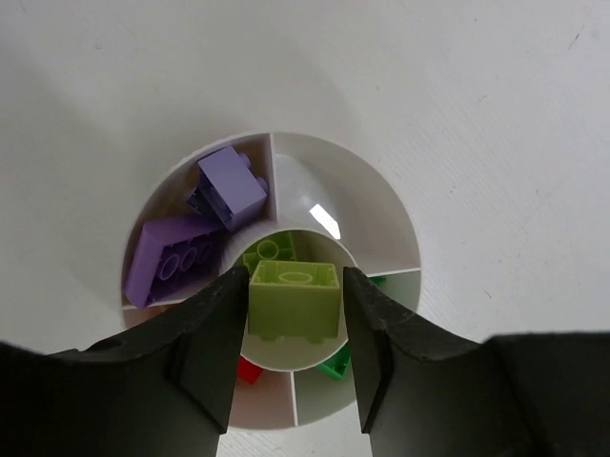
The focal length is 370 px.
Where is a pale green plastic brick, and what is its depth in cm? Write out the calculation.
Location: (295, 295)
Opposite edges: (249, 299), (340, 303)
Size in pixels = √((340 − 249)² + (303 − 299)²) = 91 px
True size ≈ 3.0 cm
Distance = focal length × true size / size in pixels = 370 × 3.0 / 91 = 12.2 cm
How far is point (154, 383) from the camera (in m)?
0.06
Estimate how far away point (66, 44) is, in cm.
22.9
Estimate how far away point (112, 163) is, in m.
0.24
